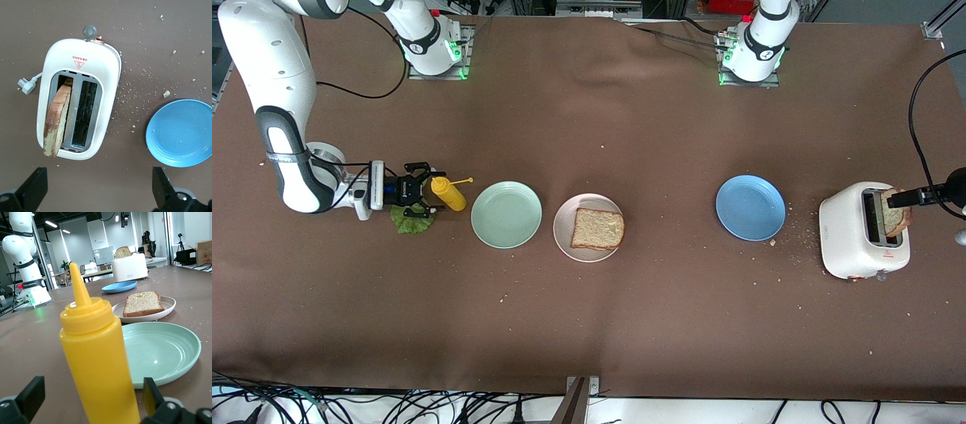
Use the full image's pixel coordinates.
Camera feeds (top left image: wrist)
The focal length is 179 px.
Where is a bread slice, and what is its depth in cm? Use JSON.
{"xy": [56, 122], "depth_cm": 24.5}
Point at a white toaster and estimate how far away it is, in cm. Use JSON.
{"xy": [79, 98], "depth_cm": 30.7}
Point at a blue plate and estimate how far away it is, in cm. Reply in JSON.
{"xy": [185, 132], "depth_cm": 48.2}
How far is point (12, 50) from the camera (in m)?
0.441
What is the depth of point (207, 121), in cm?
46.5
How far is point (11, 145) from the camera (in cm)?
52.5
